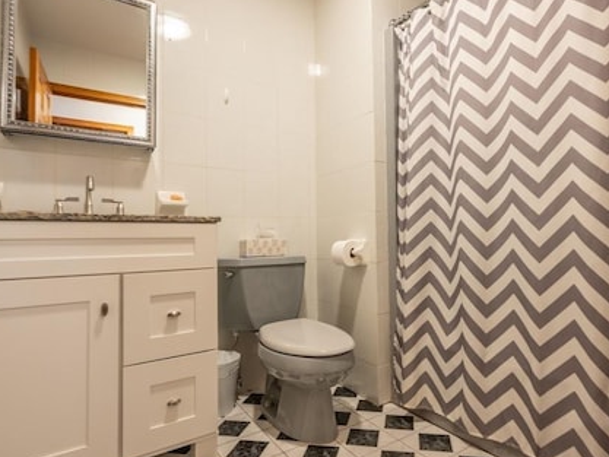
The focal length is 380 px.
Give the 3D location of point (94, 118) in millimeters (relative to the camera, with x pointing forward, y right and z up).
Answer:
(1621, -820, 438)

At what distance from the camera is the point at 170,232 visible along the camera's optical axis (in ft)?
4.16

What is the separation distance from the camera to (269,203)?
6.57 feet

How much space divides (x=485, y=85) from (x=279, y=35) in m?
1.23

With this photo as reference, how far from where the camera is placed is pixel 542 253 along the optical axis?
110 centimetres

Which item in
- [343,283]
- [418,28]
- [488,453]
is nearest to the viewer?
[488,453]

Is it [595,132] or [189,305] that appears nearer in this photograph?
[595,132]

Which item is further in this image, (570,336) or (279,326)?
(279,326)

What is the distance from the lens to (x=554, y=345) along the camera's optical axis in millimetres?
1061

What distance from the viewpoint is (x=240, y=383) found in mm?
1909

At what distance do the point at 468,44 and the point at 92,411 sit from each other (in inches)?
67.6

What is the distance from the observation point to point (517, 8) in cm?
118

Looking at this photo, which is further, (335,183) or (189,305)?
(335,183)

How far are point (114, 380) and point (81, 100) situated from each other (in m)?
1.09

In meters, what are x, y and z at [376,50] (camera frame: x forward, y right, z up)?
(1.73, 0.35, 0.84)

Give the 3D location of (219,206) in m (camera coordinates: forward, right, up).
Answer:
(1.88, -0.39, 0.11)

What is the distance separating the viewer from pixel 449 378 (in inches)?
55.4

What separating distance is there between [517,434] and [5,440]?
4.78ft

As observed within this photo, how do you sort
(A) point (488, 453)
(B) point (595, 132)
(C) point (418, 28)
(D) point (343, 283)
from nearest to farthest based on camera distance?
(B) point (595, 132)
(A) point (488, 453)
(C) point (418, 28)
(D) point (343, 283)

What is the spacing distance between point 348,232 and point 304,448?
931mm

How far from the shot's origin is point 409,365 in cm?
158

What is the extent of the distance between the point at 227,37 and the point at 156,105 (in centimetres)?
52

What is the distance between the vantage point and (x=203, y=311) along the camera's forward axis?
130 centimetres
